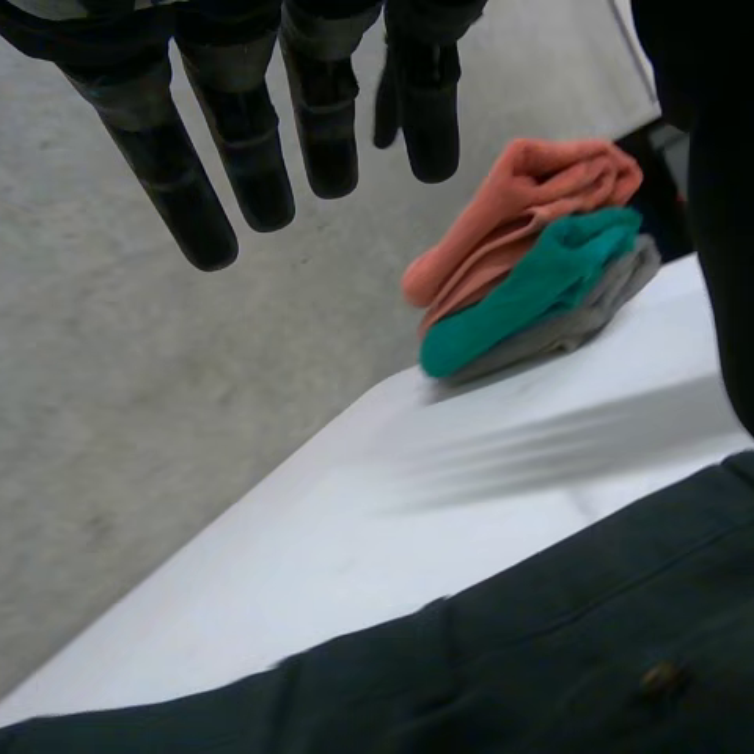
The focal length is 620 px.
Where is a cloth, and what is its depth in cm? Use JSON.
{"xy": [555, 275], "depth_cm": 50.1}
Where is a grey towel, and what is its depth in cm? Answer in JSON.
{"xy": [569, 330], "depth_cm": 53.7}
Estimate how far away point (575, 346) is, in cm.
54.5
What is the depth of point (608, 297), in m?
0.56
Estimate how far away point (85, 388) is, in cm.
63.4
